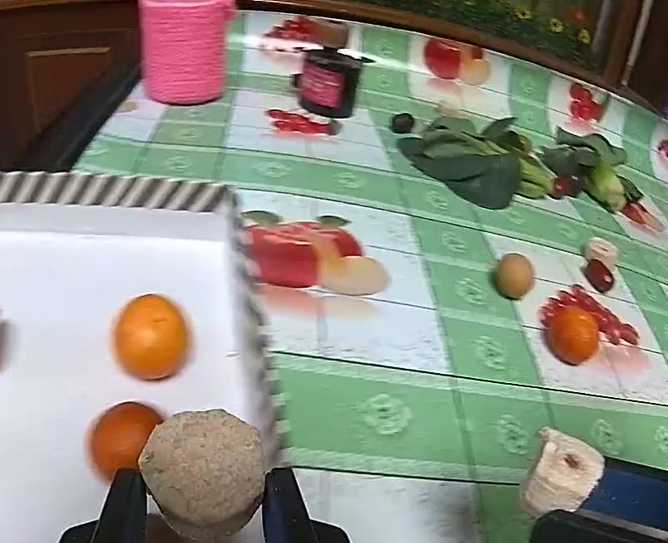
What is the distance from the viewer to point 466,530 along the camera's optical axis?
0.601 ft

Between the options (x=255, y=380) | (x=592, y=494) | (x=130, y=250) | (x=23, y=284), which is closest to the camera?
(x=592, y=494)

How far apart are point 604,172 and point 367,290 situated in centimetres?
35.0

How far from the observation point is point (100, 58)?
3.681 feet

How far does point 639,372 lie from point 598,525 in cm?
22.6

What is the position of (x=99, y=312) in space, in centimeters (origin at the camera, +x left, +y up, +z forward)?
(10.6, -1.7, 21.6)

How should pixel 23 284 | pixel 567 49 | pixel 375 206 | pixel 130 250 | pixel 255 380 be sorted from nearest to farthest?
1. pixel 255 380
2. pixel 23 284
3. pixel 130 250
4. pixel 375 206
5. pixel 567 49

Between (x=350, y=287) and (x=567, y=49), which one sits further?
(x=567, y=49)

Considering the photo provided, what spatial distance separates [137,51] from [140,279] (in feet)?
1.433

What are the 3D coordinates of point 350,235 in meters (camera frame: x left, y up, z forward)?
(-0.011, 0.023, 0.321)

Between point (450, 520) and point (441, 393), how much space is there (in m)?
0.066

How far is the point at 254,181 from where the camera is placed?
1.147 feet

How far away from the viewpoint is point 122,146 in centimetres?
35.7

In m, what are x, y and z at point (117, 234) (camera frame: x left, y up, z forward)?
(0.114, 0.022, 0.254)

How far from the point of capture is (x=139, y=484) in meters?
0.101

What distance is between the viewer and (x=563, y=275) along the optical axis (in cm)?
35.0

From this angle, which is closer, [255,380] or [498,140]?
[255,380]

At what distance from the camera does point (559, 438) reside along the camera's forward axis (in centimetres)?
12.8

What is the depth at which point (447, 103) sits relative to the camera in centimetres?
55.9

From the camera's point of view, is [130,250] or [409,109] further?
[409,109]

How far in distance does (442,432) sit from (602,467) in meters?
0.104

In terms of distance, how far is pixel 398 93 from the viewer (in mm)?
570

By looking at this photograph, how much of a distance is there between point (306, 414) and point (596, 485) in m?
0.126
